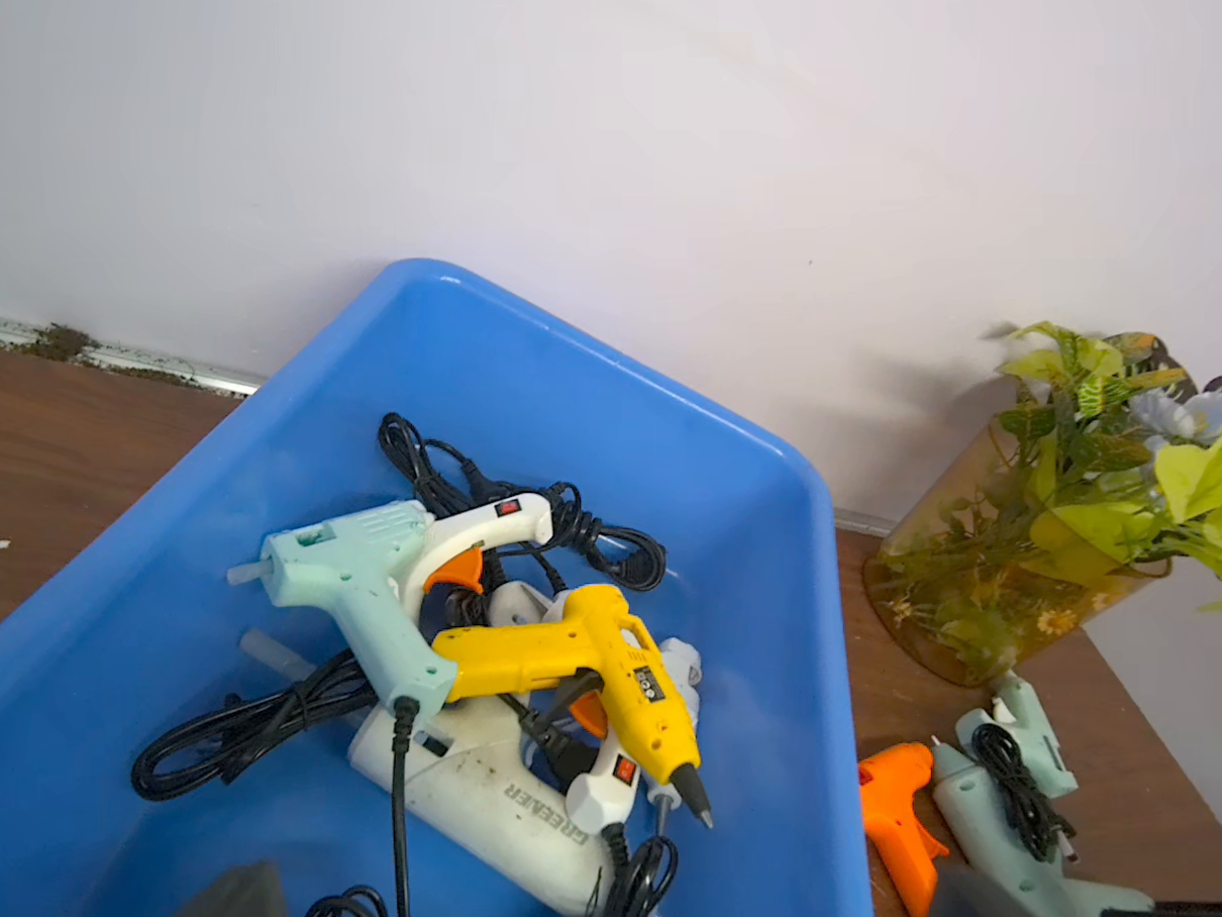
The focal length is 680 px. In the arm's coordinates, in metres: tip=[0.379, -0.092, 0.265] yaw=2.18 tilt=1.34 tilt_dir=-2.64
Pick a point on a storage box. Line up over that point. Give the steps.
Storage box: at (41, 680)
Going straight down, the gripper lands: below the picture
Offset right in the picture ≈ -0.119 m
Offset up in the picture ≈ 0.078 m
Picture right, in the arm's axes = (cos(yaw), sin(yaw)) = (cos(2.18), sin(2.18)) = (-0.572, 0.820)
Picture up, in the arm's axes = (-sin(yaw), cos(yaw)) = (-0.820, -0.572)
Move = offset right × picture right + offset up × picture up = -0.119 × (-0.572, 0.820) + 0.078 × (-0.820, -0.572) = (0.004, -0.142) m
New position = tip + move = (0.379, -0.092) + (0.004, -0.142) = (0.383, -0.234) m
Distance to move = √(0.004² + (-0.142)²) = 0.142 m
Lined up to begin with (within 0.02 m)? 0.142 ≥ 0.02, so no
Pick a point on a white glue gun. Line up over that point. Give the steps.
White glue gun: at (462, 784)
Going straight down, the gripper lands: below the picture
Offset right in the picture ≈ 0.027 m
Offset up in the picture ≈ 0.112 m
Picture right, in the arm's axes = (cos(yaw), sin(yaw)) = (cos(2.18), sin(2.18)) = (-0.572, 0.820)
Picture up, in the arm's axes = (-sin(yaw), cos(yaw)) = (-0.820, -0.572)
Move = offset right × picture right + offset up × picture up = 0.027 × (-0.572, 0.820) + 0.112 × (-0.820, -0.572) = (-0.107, -0.042) m
New position = tip + move = (0.379, -0.092) + (-0.107, -0.042) = (0.272, -0.134) m
Distance to move = √((-0.107)² + (-0.042)²) = 0.115 m
Lined up to begin with (within 0.02 m)? 0.115 ≥ 0.02, so no
